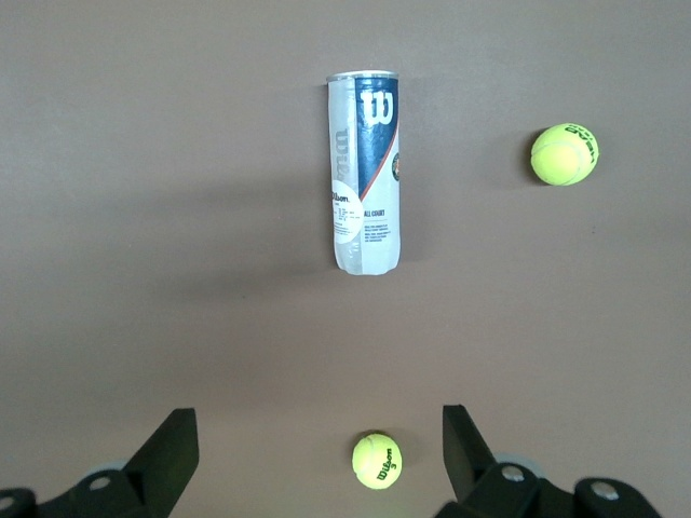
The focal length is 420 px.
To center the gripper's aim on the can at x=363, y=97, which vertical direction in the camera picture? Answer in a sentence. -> To point straight at the can, the robot's hand shifts in its camera picture up.
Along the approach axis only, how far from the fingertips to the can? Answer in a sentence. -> Along the tool axis, the can sits beyond the tool tip by 266 mm.
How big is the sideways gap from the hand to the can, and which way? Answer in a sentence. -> With respect to the gripper tips, the lateral displacement of the can is 28 mm to the right.
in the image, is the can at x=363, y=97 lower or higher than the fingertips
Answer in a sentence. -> In the image, the can at x=363, y=97 appears higher than the fingertips.
